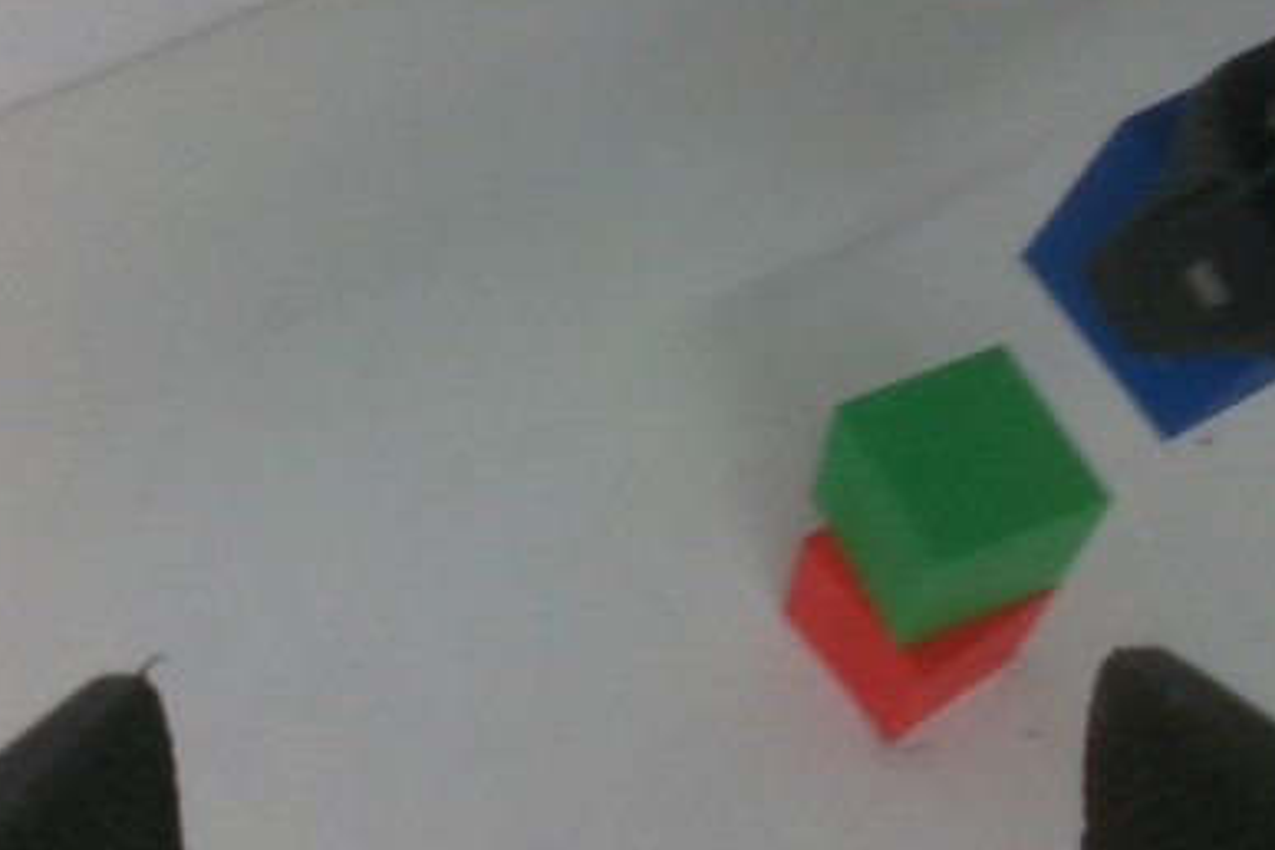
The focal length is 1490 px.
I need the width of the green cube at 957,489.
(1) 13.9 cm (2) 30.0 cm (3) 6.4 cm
3
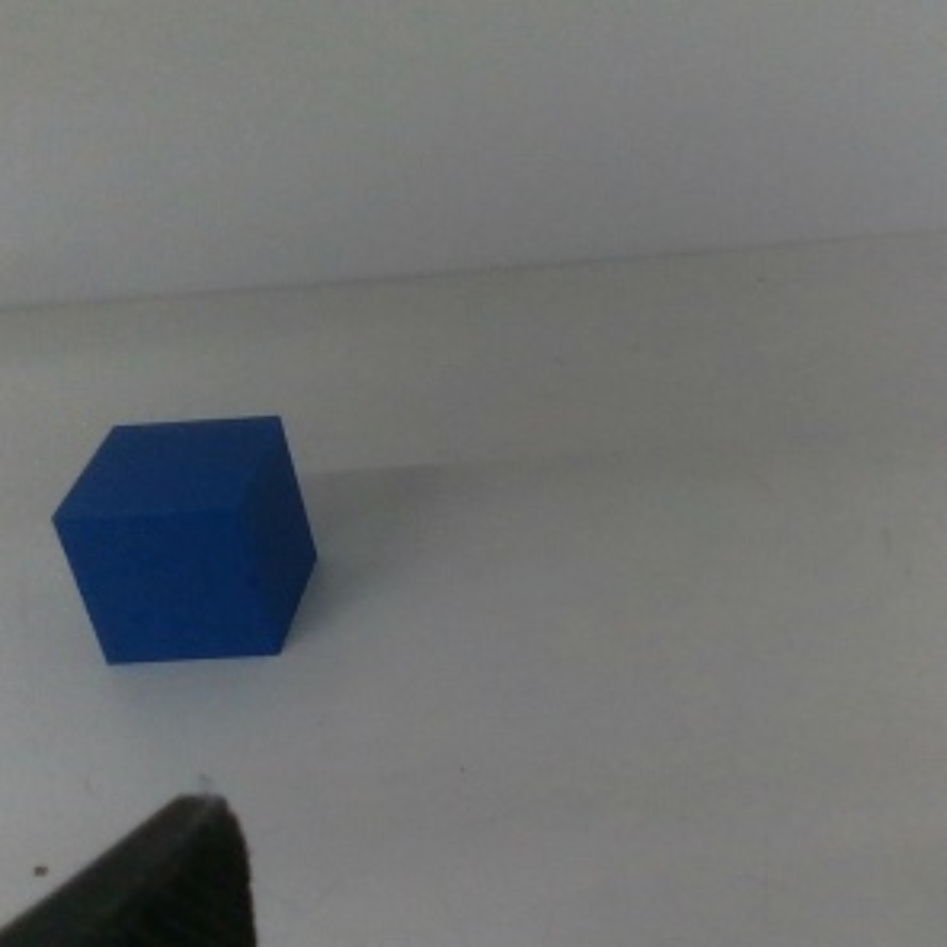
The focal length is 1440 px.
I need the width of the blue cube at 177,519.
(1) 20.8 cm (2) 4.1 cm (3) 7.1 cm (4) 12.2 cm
3
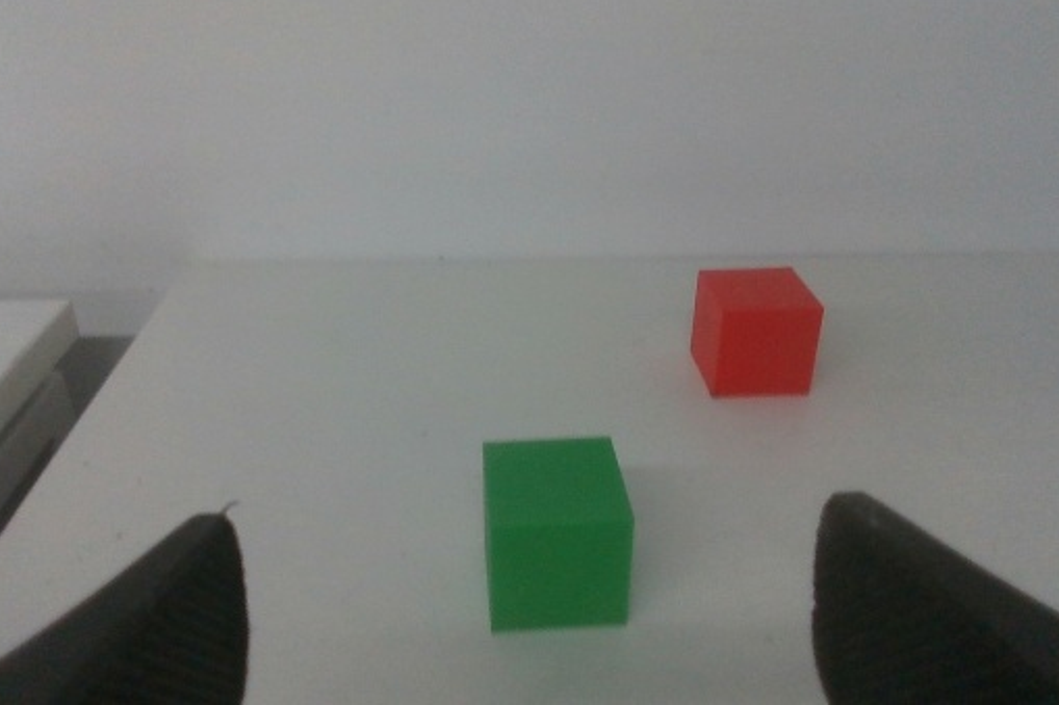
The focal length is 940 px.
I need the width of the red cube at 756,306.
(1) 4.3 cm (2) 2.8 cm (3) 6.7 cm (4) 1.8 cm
3
